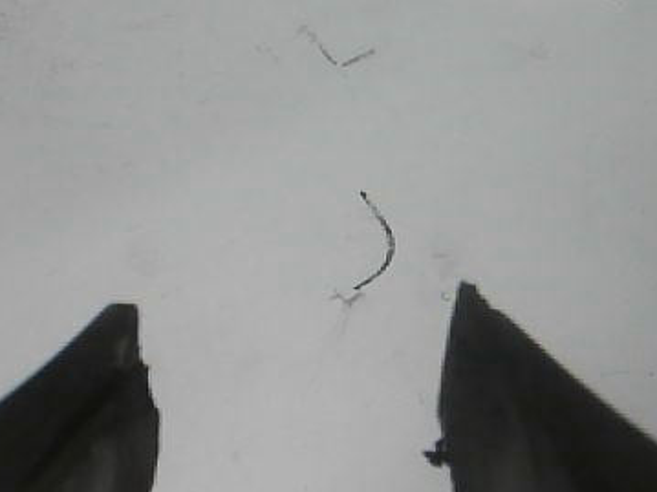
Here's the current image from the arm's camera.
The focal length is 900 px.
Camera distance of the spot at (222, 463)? Somewhere near 31.4 cm.
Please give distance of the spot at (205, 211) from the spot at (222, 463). About 9.7 cm apart.
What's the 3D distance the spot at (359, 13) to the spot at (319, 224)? That's roughly 10.7 cm.
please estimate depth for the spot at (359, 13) Approximately 39.7 cm.
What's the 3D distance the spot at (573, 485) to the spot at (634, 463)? Approximately 0.6 cm.
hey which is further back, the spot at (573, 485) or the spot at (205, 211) My answer is the spot at (205, 211).
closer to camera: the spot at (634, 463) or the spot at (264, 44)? The closer one is the spot at (634, 463).
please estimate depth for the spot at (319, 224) 35.3 cm or so.
